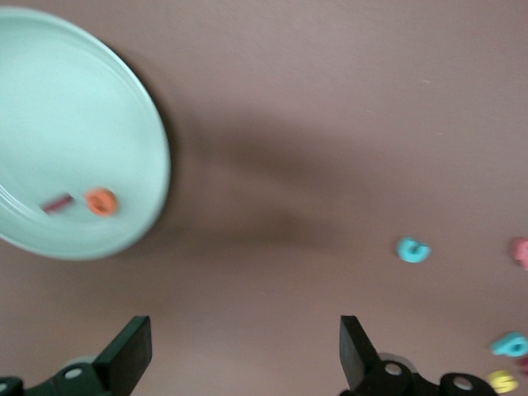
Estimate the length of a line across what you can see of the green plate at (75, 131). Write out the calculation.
Actual span ≈ 18.9 cm
Edges: (85, 31), (85, 259)
Span in the image = 259 - 31 = 228 px
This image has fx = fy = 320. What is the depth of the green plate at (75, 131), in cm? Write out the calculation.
Depth = focal length * actual span / span in the image = 320 * 18.9 / 228 = 26.5 cm
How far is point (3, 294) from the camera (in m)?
0.34
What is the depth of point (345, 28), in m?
0.24
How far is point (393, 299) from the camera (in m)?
0.33
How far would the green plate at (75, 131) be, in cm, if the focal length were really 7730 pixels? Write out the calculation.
Depth = focal length * actual span / span in the image = 7730 * 18.9 / 228 = 640.8 cm
